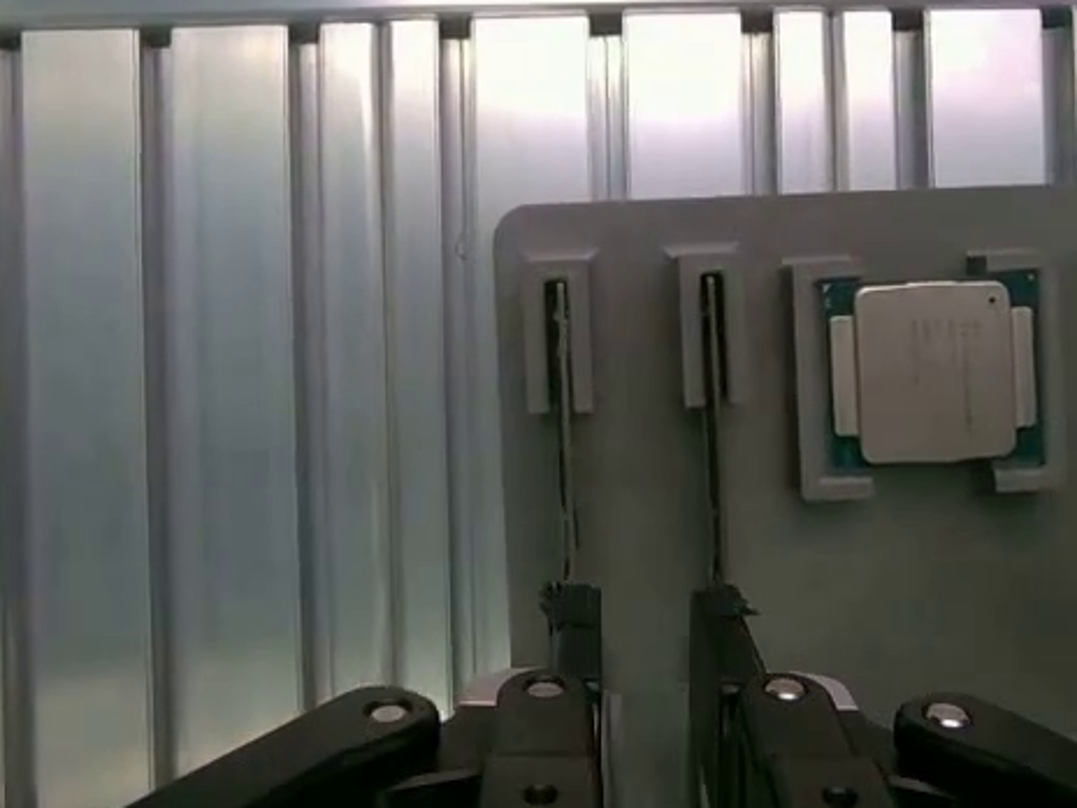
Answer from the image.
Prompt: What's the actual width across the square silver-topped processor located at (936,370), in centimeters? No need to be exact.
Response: 4

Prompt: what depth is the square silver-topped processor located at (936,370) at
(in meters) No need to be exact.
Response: 0.22

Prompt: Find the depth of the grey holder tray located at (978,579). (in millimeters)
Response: 230

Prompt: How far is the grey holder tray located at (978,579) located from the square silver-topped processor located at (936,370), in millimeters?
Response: 58

